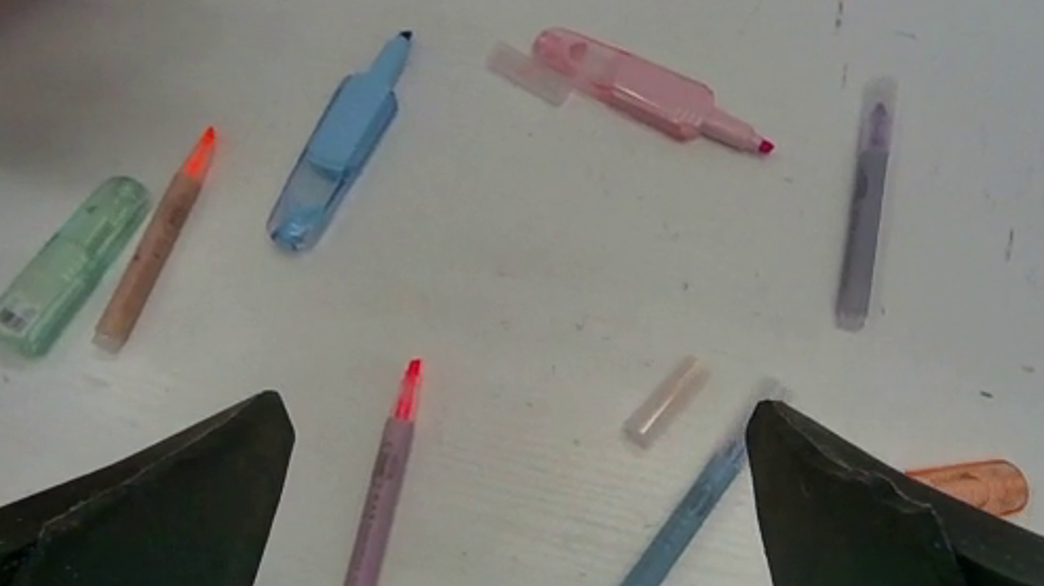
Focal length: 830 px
Question: To grasp the pink highlighter near (650, 93), what opening width is needed?
Answer: ~2.5 cm

Question: From where this photo was taken, how far away is the purple pen near (393, 452)?
Answer: ~31.7 cm

Question: Does the blue pen near (361, 110) measure less than 1.2 cm from side to side? Reply YES or NO.
Answer: NO

Question: Need the pink highlighter near (650, 93)'s length.
Answer: ~11.6 cm

